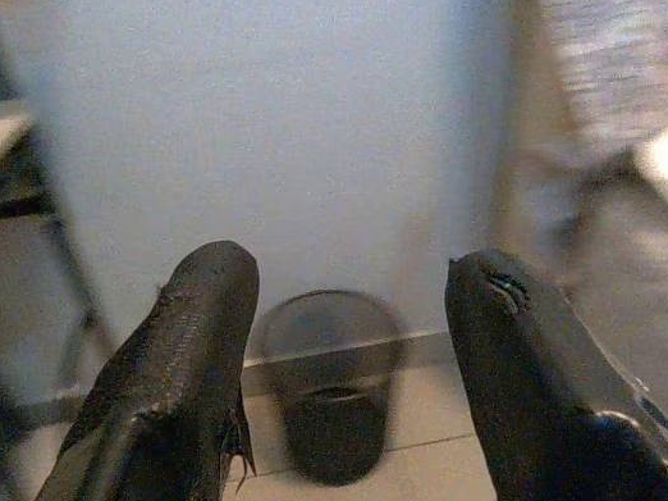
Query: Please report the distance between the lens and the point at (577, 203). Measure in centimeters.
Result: 72.9 centimeters
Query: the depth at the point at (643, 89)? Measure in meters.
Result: 0.617 meters
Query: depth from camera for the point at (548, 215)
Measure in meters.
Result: 0.766 meters
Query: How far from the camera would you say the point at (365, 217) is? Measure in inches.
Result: 35.7 inches
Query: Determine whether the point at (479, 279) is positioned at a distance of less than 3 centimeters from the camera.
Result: no
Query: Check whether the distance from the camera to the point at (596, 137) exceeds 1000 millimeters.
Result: no
